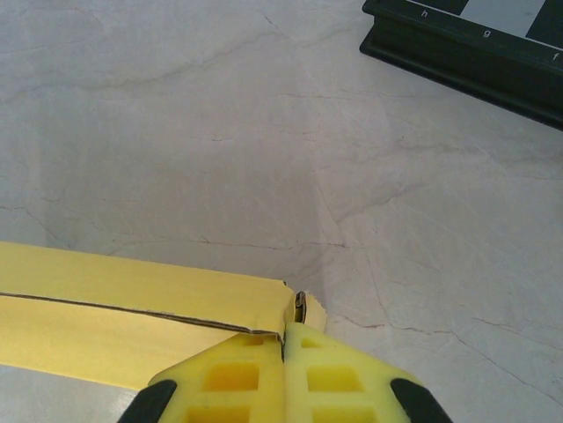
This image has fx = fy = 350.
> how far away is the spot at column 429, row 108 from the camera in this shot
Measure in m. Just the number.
0.246
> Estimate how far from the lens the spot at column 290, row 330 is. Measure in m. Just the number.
0.085
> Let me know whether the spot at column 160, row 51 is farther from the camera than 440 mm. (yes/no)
no
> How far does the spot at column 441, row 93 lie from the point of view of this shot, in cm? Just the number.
24.7
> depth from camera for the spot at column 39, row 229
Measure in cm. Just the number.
27.8
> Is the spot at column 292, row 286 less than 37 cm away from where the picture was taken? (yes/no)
yes
